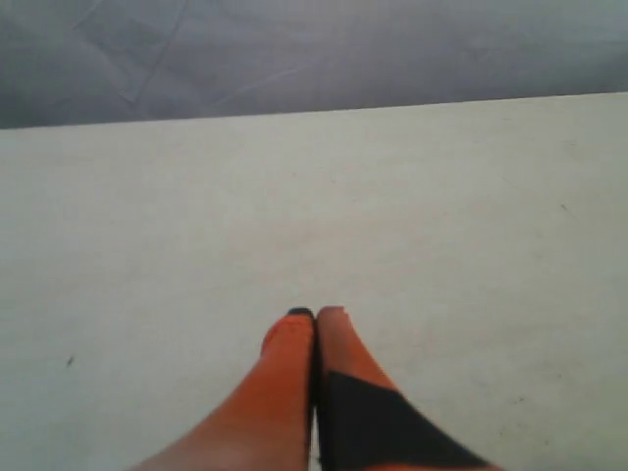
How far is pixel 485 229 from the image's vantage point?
0.46 metres

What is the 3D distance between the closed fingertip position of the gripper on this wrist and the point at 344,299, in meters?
0.26

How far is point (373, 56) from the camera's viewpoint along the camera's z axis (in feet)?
2.13

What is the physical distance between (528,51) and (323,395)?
2.466 ft

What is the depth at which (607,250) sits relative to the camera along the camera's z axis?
46.7 cm

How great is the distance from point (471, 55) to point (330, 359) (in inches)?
27.24

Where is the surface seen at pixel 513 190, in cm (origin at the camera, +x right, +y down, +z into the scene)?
(20.9, -2.4, 50.4)

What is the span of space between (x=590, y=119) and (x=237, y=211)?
0.49 metres

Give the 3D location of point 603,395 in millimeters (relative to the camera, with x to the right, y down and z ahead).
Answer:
(214, 134, 358)

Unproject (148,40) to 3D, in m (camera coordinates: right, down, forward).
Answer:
(-0.185, -0.196, 0.551)

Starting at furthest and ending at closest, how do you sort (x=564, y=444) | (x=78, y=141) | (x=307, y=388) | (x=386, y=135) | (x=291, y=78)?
(x=291, y=78), (x=386, y=135), (x=78, y=141), (x=564, y=444), (x=307, y=388)

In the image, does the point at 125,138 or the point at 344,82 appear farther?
the point at 344,82

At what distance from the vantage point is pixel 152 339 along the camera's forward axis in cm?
32.6

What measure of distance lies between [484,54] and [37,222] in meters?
0.61

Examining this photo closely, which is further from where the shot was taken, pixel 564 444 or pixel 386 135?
pixel 386 135

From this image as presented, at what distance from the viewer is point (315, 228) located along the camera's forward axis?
420 millimetres

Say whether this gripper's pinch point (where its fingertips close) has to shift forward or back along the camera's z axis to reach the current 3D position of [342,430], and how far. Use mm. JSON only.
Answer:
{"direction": "back", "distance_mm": 51}

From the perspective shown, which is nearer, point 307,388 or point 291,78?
point 307,388

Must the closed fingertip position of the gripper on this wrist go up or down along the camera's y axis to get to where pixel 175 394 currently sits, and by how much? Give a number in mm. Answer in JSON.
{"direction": "down", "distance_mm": 81}

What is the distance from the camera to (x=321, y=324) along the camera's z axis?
0.10 m

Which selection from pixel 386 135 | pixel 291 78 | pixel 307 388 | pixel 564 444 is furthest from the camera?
pixel 291 78

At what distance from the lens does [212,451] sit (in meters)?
0.06

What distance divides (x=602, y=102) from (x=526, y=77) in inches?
4.88

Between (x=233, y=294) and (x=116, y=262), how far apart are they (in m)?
0.09

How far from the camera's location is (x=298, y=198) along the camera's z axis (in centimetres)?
44.0

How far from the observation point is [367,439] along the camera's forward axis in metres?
0.07

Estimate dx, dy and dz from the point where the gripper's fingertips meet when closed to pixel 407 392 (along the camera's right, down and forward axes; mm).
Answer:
(63, 89, 210)
